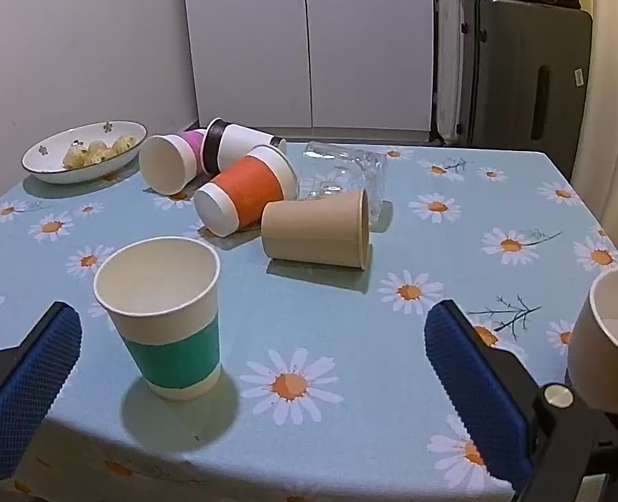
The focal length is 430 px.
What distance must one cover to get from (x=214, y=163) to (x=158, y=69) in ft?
3.77

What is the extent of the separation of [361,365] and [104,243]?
0.964 feet

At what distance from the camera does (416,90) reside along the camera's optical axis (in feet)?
5.21

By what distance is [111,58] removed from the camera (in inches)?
43.62

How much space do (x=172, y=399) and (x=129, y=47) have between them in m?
1.30

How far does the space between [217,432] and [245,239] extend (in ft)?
0.71

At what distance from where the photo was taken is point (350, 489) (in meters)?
0.21

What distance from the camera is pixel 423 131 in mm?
1682

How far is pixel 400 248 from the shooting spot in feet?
1.33

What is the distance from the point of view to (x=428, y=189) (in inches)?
19.52

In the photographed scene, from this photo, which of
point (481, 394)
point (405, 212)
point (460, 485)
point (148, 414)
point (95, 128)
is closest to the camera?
point (481, 394)

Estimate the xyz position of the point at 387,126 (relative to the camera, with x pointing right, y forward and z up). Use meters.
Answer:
(0.330, 1.691, 0.502)

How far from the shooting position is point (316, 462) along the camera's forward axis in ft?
0.75

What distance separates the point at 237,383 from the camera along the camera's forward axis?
27.8cm

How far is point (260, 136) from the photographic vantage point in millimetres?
500

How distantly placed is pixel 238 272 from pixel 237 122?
150.6 centimetres

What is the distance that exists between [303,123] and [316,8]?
19.07 inches

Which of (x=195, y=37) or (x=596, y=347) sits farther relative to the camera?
(x=195, y=37)

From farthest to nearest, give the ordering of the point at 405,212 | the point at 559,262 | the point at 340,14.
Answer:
the point at 340,14 → the point at 405,212 → the point at 559,262

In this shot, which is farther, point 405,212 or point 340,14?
point 340,14

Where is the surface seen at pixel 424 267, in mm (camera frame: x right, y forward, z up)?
(104, 377, -17)

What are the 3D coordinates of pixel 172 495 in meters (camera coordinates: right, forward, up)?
(-0.089, 0.260, -0.180)

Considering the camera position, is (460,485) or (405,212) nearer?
(460,485)
